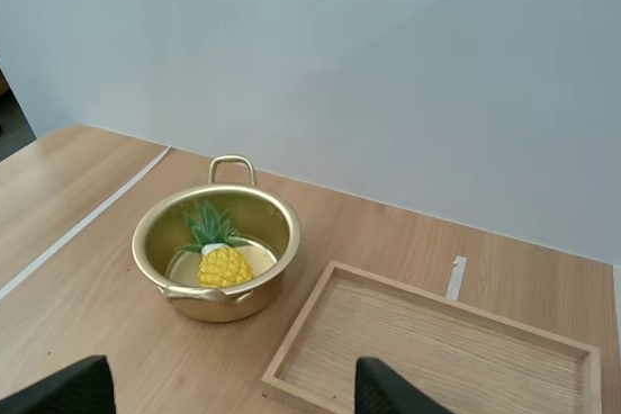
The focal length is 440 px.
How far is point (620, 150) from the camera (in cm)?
41.6
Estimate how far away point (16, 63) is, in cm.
71.3
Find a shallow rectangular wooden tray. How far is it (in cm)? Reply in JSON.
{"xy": [521, 380], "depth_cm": 38.6}
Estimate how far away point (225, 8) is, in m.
0.49
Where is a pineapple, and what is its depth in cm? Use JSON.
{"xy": [224, 268], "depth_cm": 41.8}
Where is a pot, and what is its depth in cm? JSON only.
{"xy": [266, 221], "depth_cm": 48.6}
